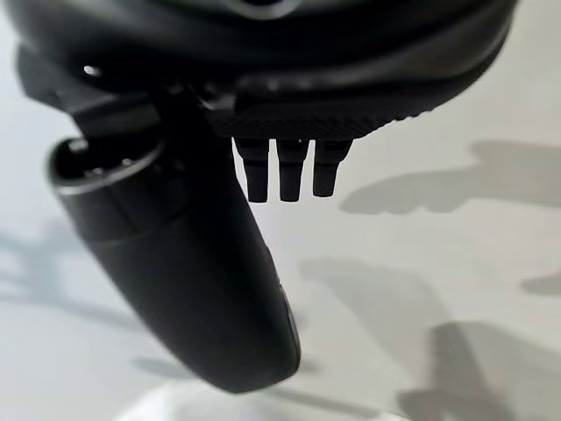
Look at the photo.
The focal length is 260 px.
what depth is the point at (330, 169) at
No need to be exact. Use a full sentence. The point at (330, 169) sits 14 centimeters from the camera.
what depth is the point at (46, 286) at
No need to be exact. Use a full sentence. The point at (46, 286) sits 30 centimeters from the camera.
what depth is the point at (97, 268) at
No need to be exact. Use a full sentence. The point at (97, 268) sits 27 centimeters from the camera.
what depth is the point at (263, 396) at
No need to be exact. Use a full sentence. The point at (263, 396) sits 32 centimeters from the camera.
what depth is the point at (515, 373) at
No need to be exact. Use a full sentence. The point at (515, 373) sits 25 centimeters from the camera.
